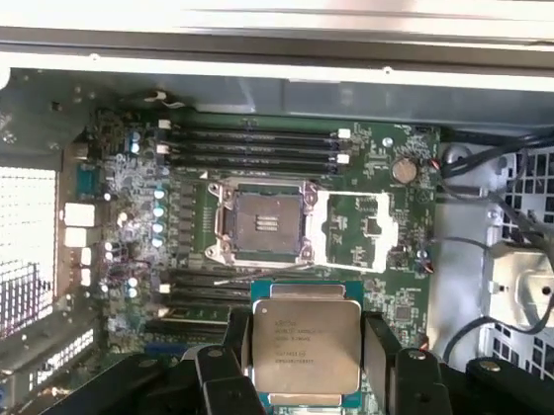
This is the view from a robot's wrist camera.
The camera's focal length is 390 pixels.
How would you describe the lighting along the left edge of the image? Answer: Very bright and overexposed
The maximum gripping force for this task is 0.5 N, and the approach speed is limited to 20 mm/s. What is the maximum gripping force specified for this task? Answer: 0.5 N
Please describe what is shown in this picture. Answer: A black gripper holds a processor above a green motherboard with an open socket, mounted inside a metal computer case.
Please give distance of pixel (x=518, y=71) from the cpu at (x=306, y=345). Answer: 6.3 in.
Which is the more faraway one, pixel (x=118, y=259) or the cpu at (x=306, y=345)? Answer: Pixel (x=118, y=259).
